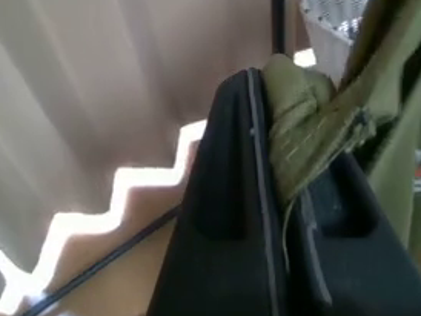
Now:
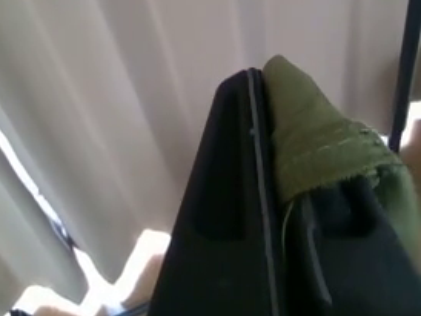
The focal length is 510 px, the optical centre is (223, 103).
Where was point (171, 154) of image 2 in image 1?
[68, 131]
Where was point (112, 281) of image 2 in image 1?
[30, 270]
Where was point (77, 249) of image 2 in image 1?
out of view
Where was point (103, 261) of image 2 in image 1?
[18, 253]
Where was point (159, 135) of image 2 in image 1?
[52, 114]
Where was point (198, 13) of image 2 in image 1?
out of view
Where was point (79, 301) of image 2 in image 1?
out of view
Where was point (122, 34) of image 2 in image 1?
out of view
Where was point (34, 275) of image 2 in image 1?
out of view
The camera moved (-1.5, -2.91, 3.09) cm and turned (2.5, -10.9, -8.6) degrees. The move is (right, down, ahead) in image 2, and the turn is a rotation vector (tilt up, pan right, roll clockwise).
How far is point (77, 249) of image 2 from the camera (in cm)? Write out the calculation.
In image 1: out of view, so can't triangulate
Depth ≈ 98.1 cm
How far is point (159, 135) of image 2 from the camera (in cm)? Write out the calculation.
In image 1: (52, 114)
Lens distortion: small
Corrected for the turn = (52, 114) rotated by (-2.5, 10.9, 8.6) degrees = (153, 118)
Disparity in y = 118 − 135 = -17 px
Pixels from centre = 118 − 103 = 15 px
Depth = (focal length × move down − pixels from centre × move ahead) / disparity = (510 × (-2.91) − 15 × 3.09) / (-17) = (-1484.1 − 46.35) / (-17) = -1530.45 / (-17) = 90.0 cm
